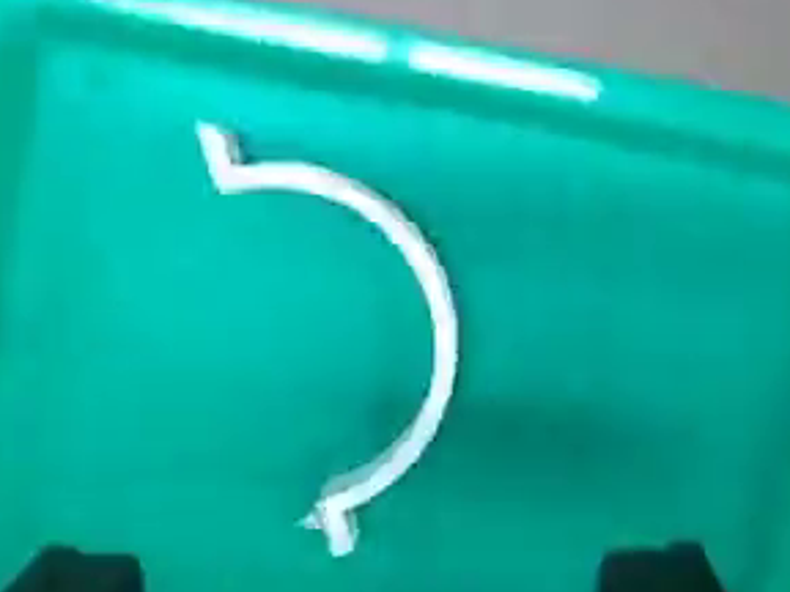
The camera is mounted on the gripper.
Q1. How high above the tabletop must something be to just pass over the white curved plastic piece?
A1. 1.7 cm

